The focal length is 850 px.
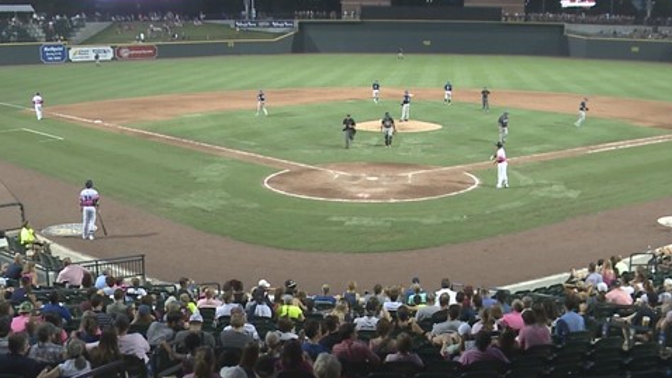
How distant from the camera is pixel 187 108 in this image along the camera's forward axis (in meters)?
49.8

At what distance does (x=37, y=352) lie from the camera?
1037 centimetres

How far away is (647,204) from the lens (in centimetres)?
2745

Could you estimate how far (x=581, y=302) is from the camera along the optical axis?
1457cm

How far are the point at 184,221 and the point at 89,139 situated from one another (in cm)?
1580

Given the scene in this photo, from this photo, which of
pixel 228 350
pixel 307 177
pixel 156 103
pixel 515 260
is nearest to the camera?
pixel 228 350

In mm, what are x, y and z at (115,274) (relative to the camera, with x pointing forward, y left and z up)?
(21634, 5436, -2137)

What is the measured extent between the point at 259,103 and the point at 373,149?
44.5 feet

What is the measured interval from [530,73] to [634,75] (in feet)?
27.4

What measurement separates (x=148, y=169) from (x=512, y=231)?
613 inches

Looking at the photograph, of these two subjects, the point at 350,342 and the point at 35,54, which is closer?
the point at 350,342

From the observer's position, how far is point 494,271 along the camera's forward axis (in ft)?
69.6

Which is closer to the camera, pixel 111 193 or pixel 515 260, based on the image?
pixel 515 260

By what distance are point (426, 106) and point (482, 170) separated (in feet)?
60.6

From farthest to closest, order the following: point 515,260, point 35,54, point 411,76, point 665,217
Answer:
1. point 35,54
2. point 411,76
3. point 665,217
4. point 515,260

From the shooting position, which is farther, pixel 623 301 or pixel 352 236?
pixel 352 236

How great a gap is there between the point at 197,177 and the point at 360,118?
48.5 feet

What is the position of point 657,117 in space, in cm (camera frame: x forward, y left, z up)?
(4589, -1768, 397)

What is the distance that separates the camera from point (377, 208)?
88.9 feet

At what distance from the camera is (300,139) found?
3918cm

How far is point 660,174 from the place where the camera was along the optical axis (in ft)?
104

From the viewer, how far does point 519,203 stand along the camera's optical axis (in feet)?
90.5

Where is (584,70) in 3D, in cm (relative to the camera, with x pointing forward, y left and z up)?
(7188, -2121, 1012)
